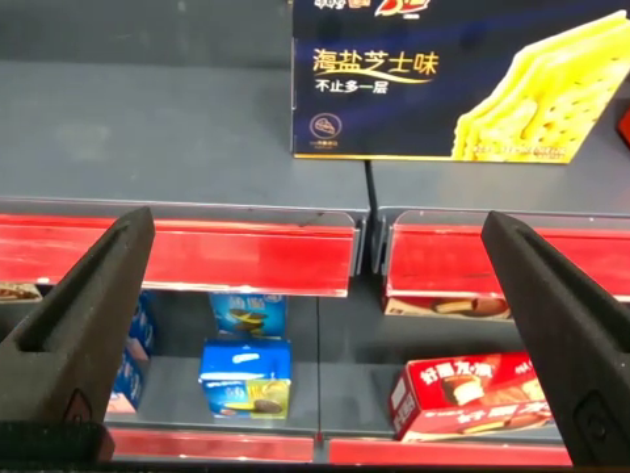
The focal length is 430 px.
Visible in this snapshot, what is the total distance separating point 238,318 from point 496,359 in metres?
0.307

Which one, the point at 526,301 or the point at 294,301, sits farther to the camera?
the point at 294,301

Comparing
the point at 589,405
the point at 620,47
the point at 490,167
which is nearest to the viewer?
the point at 589,405

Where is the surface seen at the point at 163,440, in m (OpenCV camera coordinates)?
(-0.189, 0.253, 0.524)

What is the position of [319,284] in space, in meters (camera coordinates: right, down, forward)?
(0.002, 0.026, 0.236)

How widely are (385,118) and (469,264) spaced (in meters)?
0.088

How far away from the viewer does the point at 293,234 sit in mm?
221

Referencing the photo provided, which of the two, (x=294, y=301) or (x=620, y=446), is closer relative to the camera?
(x=620, y=446)

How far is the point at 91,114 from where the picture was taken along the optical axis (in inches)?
10.50

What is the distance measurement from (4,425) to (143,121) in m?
0.236

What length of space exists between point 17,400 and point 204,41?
31.9 cm

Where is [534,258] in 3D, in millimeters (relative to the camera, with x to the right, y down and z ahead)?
(51, 5, 104)

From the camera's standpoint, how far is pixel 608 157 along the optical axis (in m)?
0.261

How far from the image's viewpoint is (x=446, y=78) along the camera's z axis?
0.701ft

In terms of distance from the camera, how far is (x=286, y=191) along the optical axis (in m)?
0.234

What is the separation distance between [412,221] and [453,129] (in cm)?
5.7

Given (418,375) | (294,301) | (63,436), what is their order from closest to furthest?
(63,436)
(418,375)
(294,301)

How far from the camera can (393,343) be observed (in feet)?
1.991

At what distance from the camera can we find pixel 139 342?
0.536 m

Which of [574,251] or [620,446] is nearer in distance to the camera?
[620,446]

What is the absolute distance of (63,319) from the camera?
81 millimetres

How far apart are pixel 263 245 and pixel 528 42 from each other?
15.6 centimetres

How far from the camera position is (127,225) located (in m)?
0.107
